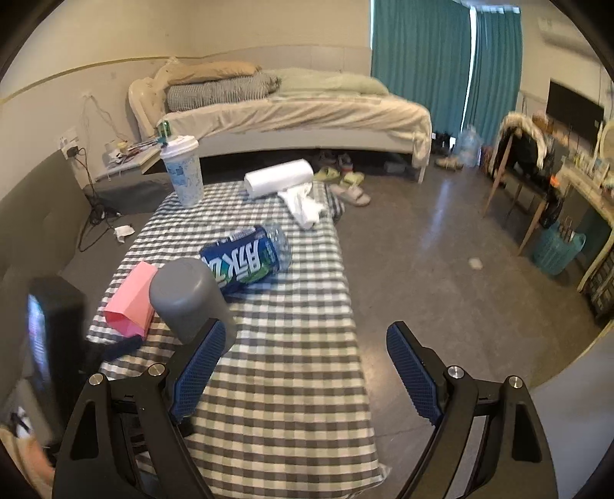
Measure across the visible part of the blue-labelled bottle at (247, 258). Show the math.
Actual size ~ 6.9 cm
Opposite edges: (236, 232), (257, 282)
Size in pixels = sqrt((257 - 236)**2 + (282 - 232)**2) = 54 px
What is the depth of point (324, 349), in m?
0.249
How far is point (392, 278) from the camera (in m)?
0.986
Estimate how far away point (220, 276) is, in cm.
26.5
